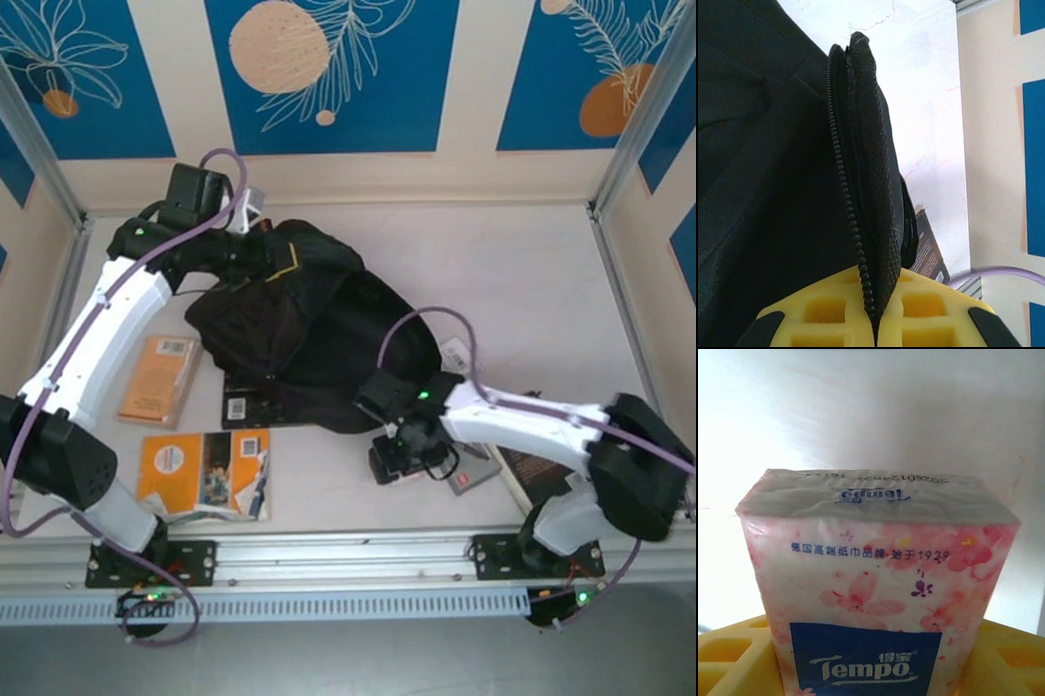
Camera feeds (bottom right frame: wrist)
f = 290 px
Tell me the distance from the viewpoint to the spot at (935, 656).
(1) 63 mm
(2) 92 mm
(1) 63 mm
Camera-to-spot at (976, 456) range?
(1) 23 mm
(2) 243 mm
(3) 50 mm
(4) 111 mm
(4) 111 mm
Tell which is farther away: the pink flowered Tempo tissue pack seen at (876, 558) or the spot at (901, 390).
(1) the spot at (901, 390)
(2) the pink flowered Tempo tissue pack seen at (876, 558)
(1) the spot at (901, 390)
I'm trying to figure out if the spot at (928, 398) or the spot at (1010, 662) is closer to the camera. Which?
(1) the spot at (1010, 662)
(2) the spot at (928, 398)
(1) the spot at (1010, 662)
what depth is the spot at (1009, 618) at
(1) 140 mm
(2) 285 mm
(1) 140 mm
